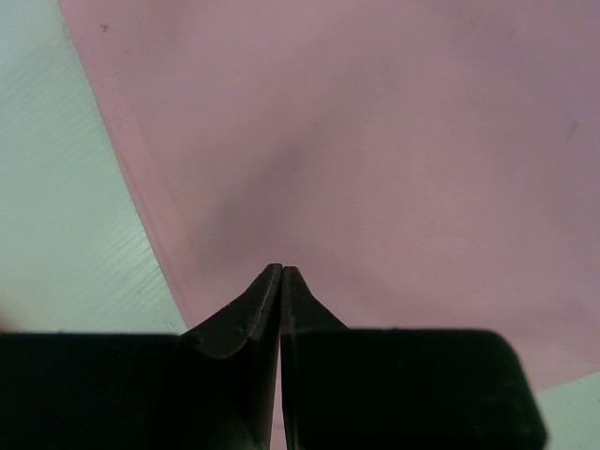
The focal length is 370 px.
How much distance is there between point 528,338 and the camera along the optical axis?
0.876 ft

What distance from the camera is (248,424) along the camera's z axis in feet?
0.208

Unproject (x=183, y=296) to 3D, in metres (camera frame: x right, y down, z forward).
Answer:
(-0.072, 0.042, 0.233)

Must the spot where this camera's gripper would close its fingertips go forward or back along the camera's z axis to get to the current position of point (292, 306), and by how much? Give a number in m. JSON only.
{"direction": "back", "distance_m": 0.052}

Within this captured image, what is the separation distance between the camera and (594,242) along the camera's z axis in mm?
263

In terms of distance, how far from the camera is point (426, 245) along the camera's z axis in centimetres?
24.8

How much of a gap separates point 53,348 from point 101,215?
21.1 centimetres

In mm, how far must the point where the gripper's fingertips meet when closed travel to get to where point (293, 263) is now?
90

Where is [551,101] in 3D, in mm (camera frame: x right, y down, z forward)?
(173, -87, 245)

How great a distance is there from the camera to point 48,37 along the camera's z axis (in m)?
0.206

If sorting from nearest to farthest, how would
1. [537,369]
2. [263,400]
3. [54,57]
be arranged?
[263,400], [54,57], [537,369]

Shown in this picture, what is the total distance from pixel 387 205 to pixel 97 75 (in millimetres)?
193

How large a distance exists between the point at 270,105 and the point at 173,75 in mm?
59

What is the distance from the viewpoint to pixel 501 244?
254 millimetres

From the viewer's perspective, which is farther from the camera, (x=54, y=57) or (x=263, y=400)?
(x=54, y=57)

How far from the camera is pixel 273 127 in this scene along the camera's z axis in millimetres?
226

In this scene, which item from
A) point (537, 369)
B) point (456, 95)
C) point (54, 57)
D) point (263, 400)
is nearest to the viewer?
point (263, 400)

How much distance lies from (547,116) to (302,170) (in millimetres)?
172

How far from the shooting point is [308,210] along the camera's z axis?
9.27 inches

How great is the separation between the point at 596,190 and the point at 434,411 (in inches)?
12.07

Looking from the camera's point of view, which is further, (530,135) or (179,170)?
(530,135)

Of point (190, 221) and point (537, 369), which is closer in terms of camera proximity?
point (190, 221)

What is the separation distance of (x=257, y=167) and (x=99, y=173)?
0.309ft

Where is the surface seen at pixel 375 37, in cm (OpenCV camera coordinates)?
(4.9, -12.0, 22.6)

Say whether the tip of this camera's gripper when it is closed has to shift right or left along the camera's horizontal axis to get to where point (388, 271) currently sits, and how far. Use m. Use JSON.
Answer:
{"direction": "right", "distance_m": 0.068}

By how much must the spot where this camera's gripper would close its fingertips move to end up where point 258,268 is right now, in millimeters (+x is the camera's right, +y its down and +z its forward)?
(-19, 7, 87)

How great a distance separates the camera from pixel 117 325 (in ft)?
0.755
